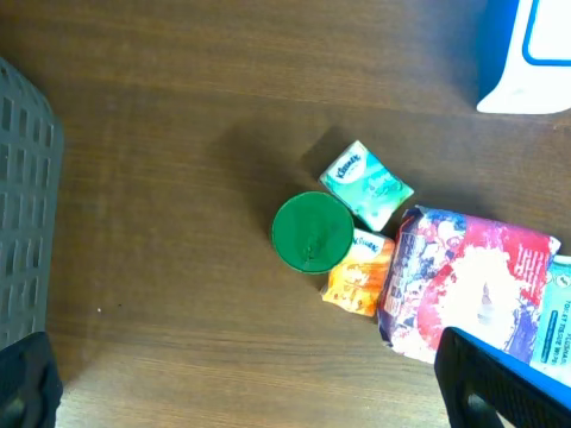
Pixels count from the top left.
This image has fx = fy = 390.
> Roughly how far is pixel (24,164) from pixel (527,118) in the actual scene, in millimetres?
480 millimeters
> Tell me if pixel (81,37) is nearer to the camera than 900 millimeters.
yes
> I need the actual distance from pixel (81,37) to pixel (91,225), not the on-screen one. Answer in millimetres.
199 millimeters
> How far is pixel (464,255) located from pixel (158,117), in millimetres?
316 millimeters
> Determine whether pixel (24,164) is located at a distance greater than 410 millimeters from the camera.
no
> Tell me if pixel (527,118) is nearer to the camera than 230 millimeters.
no
